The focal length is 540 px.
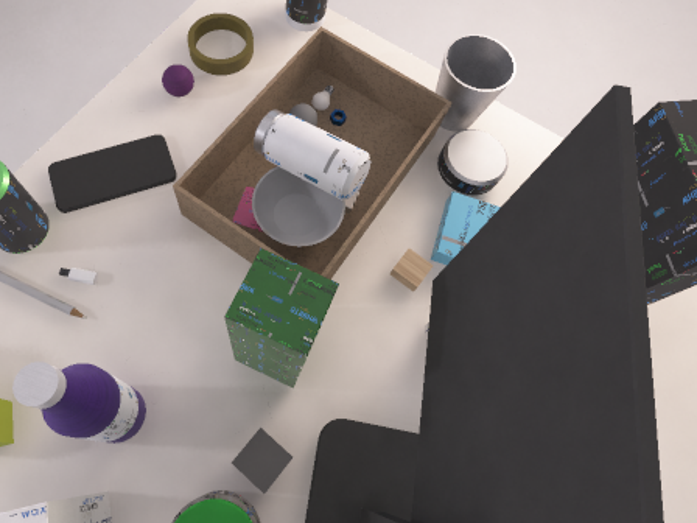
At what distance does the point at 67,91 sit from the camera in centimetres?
138.3

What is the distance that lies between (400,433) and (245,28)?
1.884 ft

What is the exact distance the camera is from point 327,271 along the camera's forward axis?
0.581 metres

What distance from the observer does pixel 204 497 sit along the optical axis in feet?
1.569

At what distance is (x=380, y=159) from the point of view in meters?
0.725

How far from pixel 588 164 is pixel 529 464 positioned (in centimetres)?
15.8

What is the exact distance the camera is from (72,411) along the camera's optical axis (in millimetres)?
402

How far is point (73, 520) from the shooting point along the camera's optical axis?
0.429m

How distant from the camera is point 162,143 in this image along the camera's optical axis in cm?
67.9

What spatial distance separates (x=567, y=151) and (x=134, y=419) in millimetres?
454

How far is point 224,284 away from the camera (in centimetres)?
63.6

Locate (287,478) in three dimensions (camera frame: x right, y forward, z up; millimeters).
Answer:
(-66, 574, -227)

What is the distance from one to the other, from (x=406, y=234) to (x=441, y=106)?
0.553 feet

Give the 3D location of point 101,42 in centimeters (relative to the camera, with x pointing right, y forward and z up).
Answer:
(-70.5, 145.3, 62.7)

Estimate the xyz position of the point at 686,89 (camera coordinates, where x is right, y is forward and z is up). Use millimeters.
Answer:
(999, 1690, 515)

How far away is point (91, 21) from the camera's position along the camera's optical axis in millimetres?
1474
